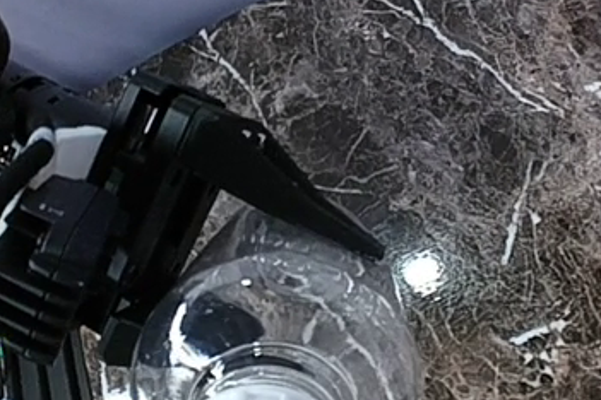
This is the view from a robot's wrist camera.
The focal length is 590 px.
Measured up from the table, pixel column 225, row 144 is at 238 mm.
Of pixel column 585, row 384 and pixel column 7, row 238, pixel column 7, row 238 is higher.
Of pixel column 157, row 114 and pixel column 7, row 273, pixel column 7, row 273 is higher.
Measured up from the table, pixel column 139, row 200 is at 236 mm.
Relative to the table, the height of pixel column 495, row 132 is 0 mm.
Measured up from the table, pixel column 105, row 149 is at 251 mm.
